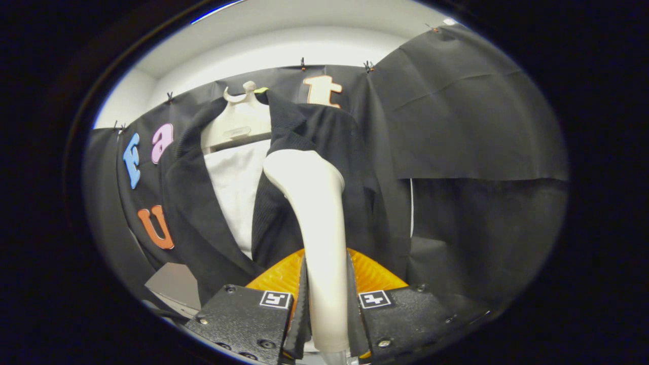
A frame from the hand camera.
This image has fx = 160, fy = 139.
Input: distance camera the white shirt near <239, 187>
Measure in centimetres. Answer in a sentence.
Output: The white shirt near <239, 187> lies at roughly 21.4 centimetres from the camera.
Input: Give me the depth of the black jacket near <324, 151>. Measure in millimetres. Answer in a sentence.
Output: The estimated depth of the black jacket near <324, 151> from the camera is 230 millimetres.
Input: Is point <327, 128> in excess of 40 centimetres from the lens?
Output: No.
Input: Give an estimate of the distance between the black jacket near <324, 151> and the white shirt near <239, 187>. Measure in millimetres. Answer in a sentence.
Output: The distance from the black jacket near <324, 151> to the white shirt near <239, 187> is 140 millimetres.
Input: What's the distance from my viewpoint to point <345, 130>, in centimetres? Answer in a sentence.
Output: In this image, the depth of point <345, 130> is roughly 24.8 centimetres.
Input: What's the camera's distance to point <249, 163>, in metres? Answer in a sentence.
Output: Point <249, 163> is at a depth of 0.217 metres.
